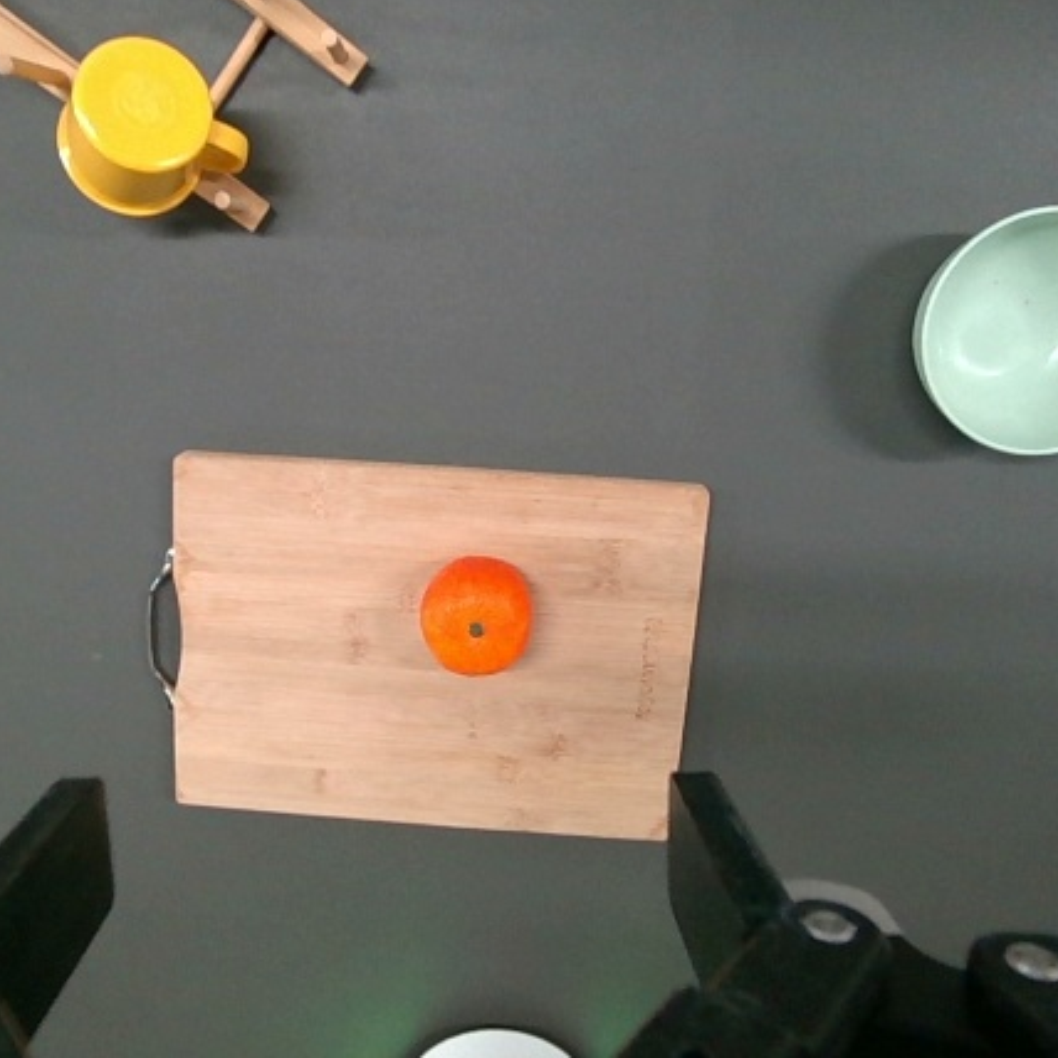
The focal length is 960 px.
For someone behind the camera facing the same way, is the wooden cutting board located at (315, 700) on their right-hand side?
no
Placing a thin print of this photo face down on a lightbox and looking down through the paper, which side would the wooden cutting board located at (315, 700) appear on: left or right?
right
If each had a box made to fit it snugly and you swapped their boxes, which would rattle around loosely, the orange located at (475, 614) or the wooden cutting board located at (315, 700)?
the orange
